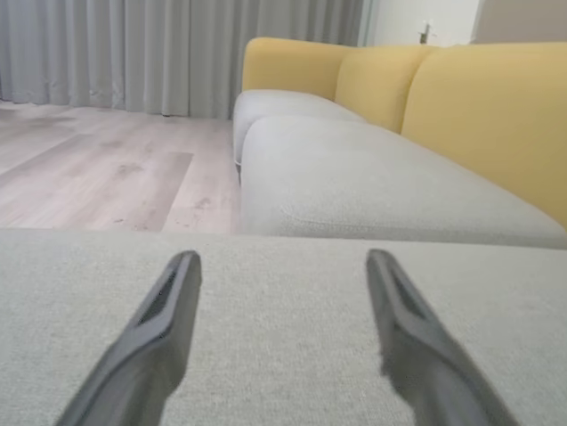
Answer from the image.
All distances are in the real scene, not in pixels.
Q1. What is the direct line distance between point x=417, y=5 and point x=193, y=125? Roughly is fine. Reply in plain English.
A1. They're about 6ft apart.

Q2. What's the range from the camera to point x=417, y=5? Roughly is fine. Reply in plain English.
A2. 8ft from the camera.

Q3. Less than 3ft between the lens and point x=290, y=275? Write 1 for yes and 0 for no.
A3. 1

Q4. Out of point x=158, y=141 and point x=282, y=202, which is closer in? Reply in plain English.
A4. Closer: point x=282, y=202

